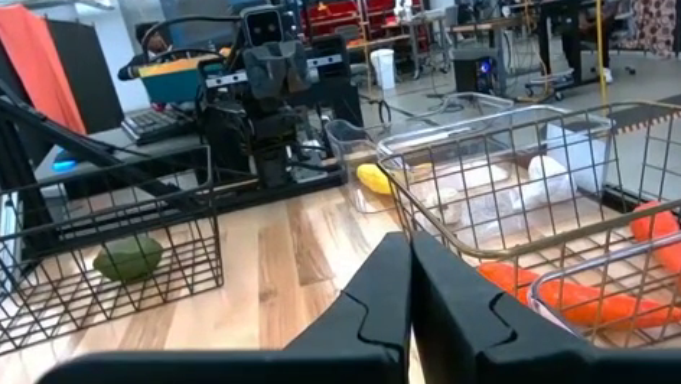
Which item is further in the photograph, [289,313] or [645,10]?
[645,10]

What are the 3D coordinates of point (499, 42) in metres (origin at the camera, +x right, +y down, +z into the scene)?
(1.724, -1.613, 4.906)

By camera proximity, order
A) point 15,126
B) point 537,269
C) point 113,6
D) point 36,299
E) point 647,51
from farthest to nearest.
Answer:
point 647,51, point 113,6, point 15,126, point 36,299, point 537,269

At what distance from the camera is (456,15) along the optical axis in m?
5.097

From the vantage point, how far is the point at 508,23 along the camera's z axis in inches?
189.79

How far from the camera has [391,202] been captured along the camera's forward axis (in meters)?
0.664

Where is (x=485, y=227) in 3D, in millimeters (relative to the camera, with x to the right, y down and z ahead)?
(168, 41, 535)

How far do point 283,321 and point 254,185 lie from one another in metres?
0.396

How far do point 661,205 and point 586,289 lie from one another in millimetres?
114

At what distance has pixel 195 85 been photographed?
3.637 feet

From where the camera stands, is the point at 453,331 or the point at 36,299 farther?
the point at 36,299

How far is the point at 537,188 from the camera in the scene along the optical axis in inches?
21.45

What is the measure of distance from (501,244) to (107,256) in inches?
17.90

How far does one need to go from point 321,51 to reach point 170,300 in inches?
13.91

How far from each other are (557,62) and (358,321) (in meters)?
5.786

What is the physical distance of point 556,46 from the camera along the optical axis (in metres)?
5.070

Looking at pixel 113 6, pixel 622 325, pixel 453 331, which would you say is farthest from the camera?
pixel 113 6

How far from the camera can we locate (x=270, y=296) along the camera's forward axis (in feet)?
1.591

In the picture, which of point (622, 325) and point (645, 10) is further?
point (645, 10)

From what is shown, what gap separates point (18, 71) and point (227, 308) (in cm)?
346.6

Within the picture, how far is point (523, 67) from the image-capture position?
205.98 inches

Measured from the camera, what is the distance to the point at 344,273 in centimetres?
50.0

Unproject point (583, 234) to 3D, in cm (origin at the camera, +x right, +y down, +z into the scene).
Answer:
(12.9, 2.3, 24.2)
